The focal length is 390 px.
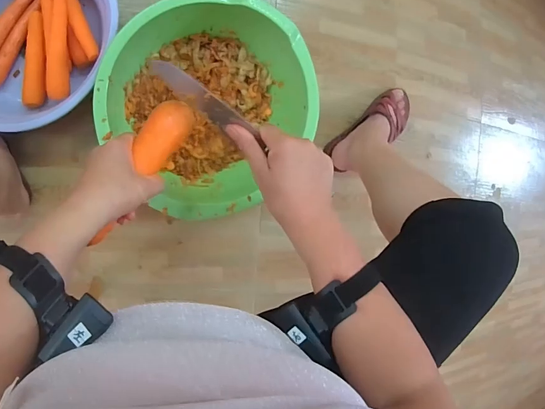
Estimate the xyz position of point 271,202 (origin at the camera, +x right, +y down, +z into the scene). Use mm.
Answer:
(-1, -2, 369)

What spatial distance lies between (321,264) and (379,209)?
9.83 inches

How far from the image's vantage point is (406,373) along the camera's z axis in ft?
1.016

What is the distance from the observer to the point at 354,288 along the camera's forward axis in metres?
0.348

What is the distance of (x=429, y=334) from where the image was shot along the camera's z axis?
0.412 m

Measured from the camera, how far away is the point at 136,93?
60.8 centimetres

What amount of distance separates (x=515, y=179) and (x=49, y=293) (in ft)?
3.933

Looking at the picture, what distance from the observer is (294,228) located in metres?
0.361

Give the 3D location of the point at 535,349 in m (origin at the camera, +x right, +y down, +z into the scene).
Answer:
(1.121, 0.605, 1.284)

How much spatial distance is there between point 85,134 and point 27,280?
427mm

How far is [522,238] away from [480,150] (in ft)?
1.238

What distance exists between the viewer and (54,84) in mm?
511

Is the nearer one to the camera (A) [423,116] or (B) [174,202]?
(B) [174,202]

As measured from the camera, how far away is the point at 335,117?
0.775 m

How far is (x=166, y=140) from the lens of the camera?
377mm

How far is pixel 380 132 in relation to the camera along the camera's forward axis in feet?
2.313

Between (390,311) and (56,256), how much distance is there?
0.290 metres

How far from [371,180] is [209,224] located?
0.304m

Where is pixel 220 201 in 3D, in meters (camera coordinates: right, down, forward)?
(-0.078, -0.005, 0.583)

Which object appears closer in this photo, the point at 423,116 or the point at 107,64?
the point at 107,64
